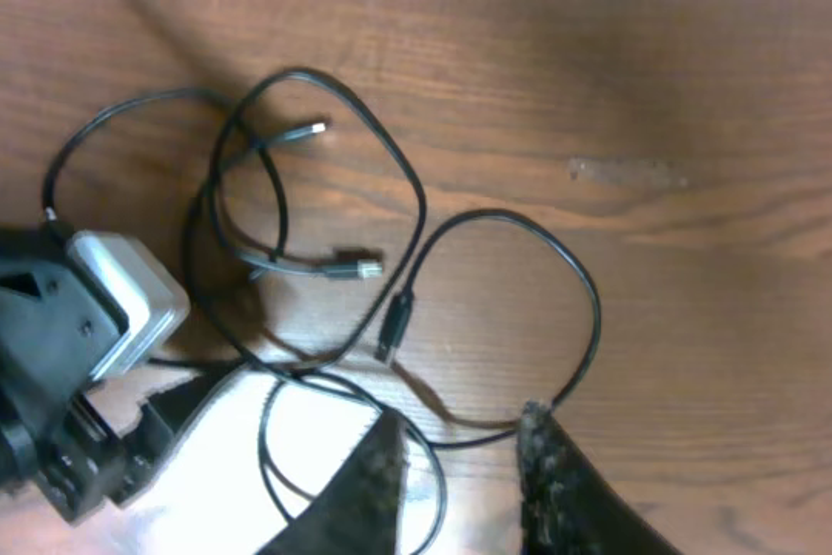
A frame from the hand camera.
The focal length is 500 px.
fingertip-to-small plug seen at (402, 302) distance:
227 mm
